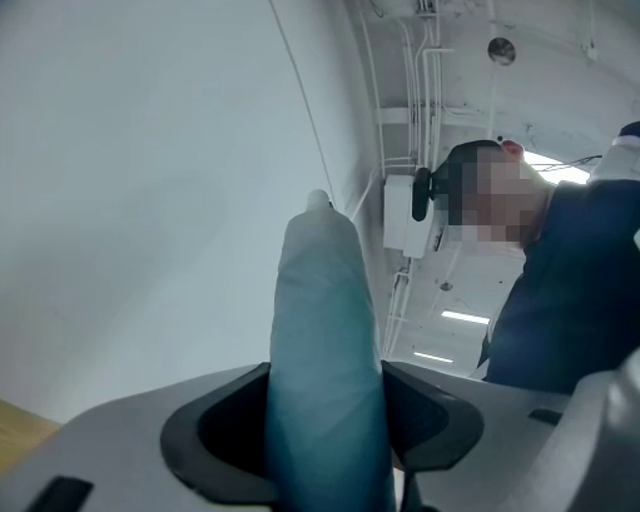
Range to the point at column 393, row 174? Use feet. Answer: 5.9 ft
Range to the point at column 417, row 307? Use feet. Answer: 13.5 ft
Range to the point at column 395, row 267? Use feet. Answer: 10.0 ft
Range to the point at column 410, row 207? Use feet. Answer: 5.6 ft
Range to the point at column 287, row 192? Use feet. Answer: 2.6 ft
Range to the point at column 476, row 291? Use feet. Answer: 9.7 ft
